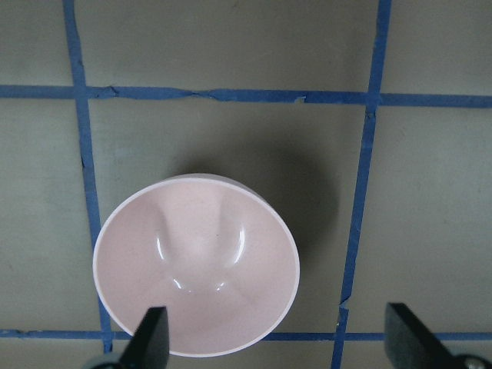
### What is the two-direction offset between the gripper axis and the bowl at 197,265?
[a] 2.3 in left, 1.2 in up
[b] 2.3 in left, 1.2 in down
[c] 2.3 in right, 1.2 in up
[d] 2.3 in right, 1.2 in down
[b]

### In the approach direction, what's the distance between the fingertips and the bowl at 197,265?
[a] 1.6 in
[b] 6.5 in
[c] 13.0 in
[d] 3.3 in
[b]

